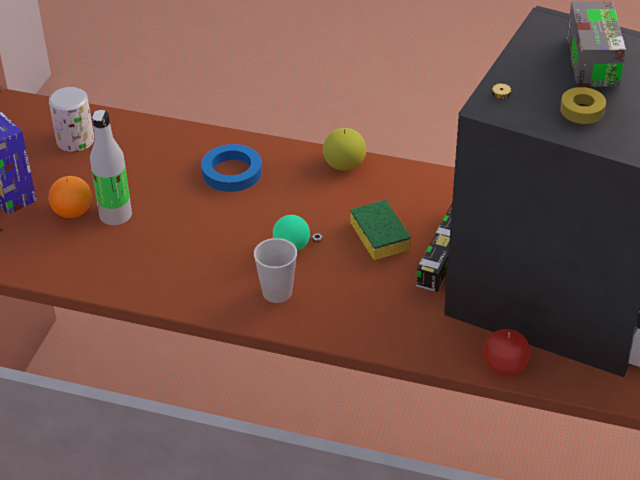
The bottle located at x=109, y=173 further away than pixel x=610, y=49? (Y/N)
Y
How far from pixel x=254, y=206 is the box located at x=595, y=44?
76 cm
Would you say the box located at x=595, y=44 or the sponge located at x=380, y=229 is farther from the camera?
the sponge
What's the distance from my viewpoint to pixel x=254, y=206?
248 cm
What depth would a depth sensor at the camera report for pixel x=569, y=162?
194 cm
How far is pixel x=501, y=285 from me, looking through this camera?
216 cm
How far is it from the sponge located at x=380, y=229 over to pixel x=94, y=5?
221 cm
